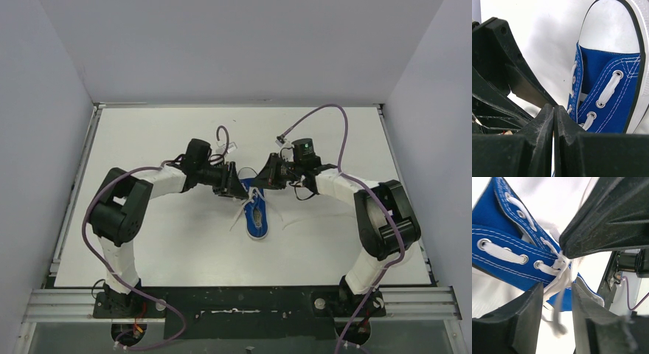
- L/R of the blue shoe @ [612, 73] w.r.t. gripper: Right
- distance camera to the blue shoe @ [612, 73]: 15.0 cm
